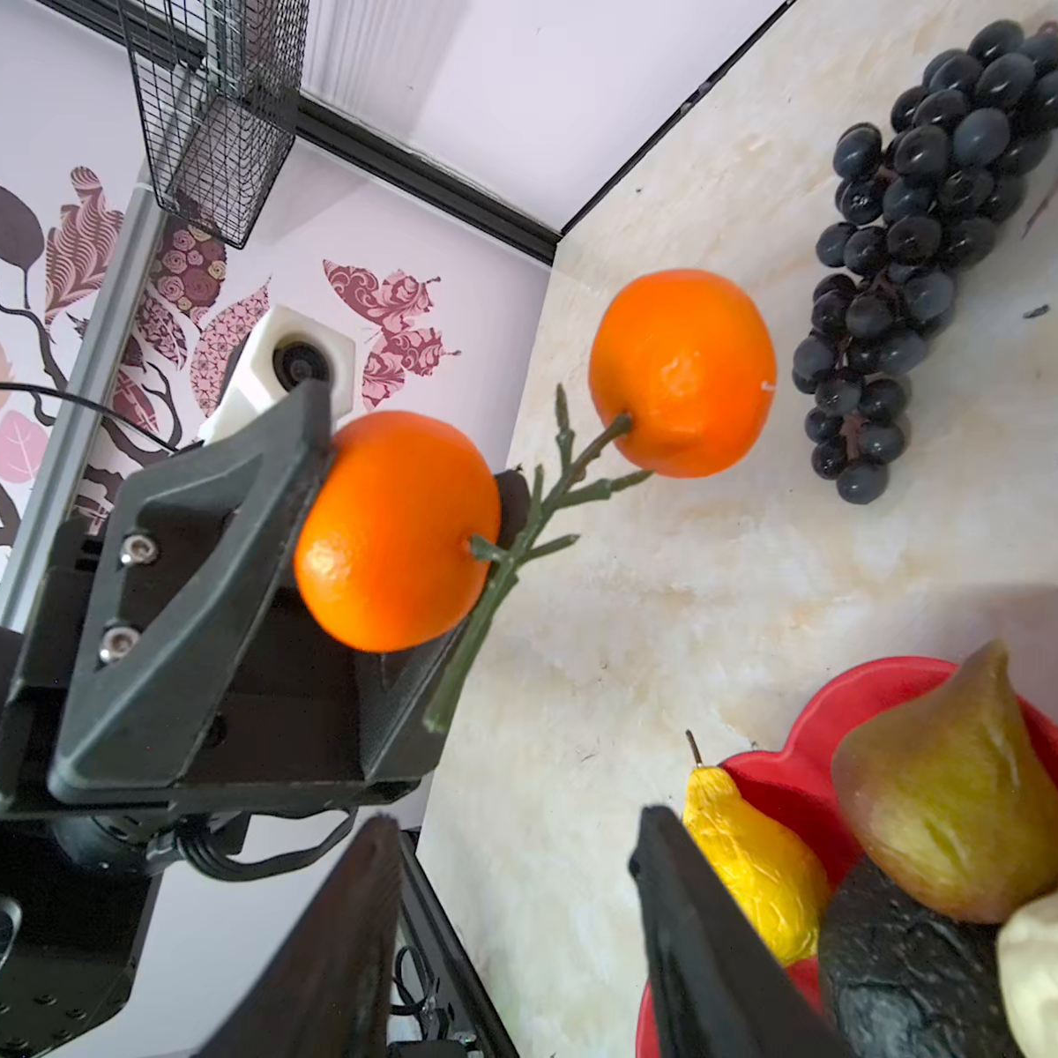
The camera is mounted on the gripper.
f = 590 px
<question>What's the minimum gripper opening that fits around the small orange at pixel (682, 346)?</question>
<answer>About 39 mm, judging by the image.</answer>
